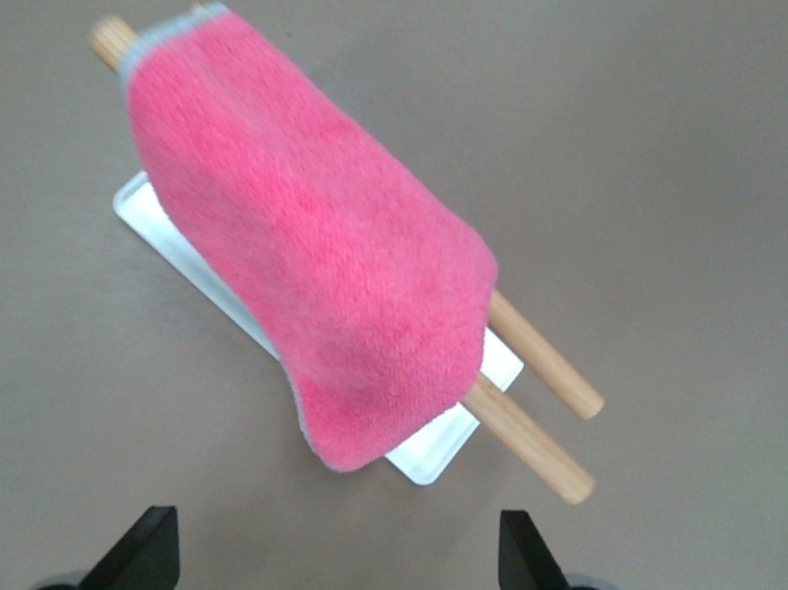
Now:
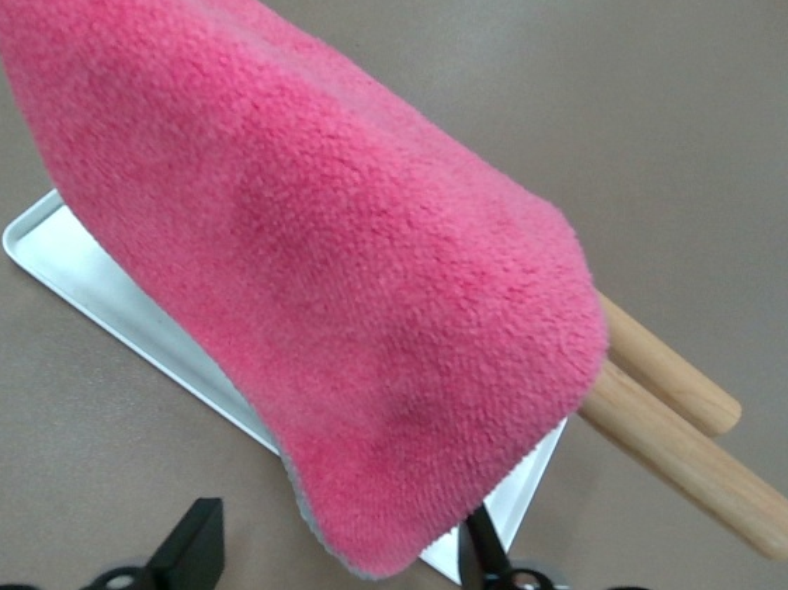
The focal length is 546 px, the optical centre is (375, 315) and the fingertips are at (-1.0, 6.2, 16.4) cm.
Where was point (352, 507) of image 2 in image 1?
[328, 430]
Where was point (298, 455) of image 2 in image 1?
[301, 390]
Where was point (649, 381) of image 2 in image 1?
[542, 378]
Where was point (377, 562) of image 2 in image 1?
[340, 463]
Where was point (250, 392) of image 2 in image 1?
[276, 345]
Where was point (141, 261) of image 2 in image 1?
[211, 255]
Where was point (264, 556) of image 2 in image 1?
[278, 441]
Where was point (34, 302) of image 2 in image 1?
[133, 248]
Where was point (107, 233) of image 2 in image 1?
[192, 237]
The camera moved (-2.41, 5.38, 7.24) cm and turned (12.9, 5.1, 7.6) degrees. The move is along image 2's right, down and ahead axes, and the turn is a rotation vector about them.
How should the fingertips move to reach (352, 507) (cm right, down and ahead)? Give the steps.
Same point in image 1: (328, 430)
Lens distortion: small
Without the rotation = (328, 430) rotated by (-12.9, -5.1, -7.6) degrees = (299, 578)
Disparity in y = 578 - 507 = 71 px
Pixels from centre = 578 - 315 = 263 px
Depth = (focal length * move down - pixels from centre * move ahead) / disparity = (546 * 5.38 - 263 * 7.24) / 71 = (2937.48 - 1904.12) / 71 = 1033.36 / 71 = 14.6 cm
Right of the camera = (x - centre x) * depth / focal length = (352 - 375) * 14.6 / 546 = -0.6 cm
Down from the camera = (y - centre y) * depth / focal length = (507 - 315) * 14.6 / 546 = 5.1 cm
Offset = (right, down, depth) - fingertips = (-0.6, 5.1, 14.6) - (-1.0, 6.2, 16.4) = (0.4, -1.1, -1.8) cm
Between the fingers? maybe
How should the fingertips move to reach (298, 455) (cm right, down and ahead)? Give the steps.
Same point in image 1: (301, 390)
Lens distortion: small
Without the rotation = (301, 390) rotated by (-12.9, -5.1, -7.6) degrees = (265, 537)
Disparity in y = 537 - 455 = 82 px
Pixels from centre = 537 - 315 = 222 px
Depth = (focal length * move down - pixels from centre * move ahead) / disparity = (546 * 5.38 - 222 * 7.24) / 82 = (2937.48 - 1607.28) / 82 = 1330.2 / 82 = 16.2 cm
Right of the camera = (x - centre x) * depth / focal length = (298 - 375) * 16.2 / 546 = -2.3 cm
Down from the camera = (y - centre y) * depth / focal length = (455 - 315) * 16.2 / 546 = 4.2 cm
Offset = (right, down, depth) - fingertips = (-2.3, 4.2, 16.2) - (-1.0, 6.2, 16.4) = (-1.3, -2.0, -0.2) cm
Between the fingers? no
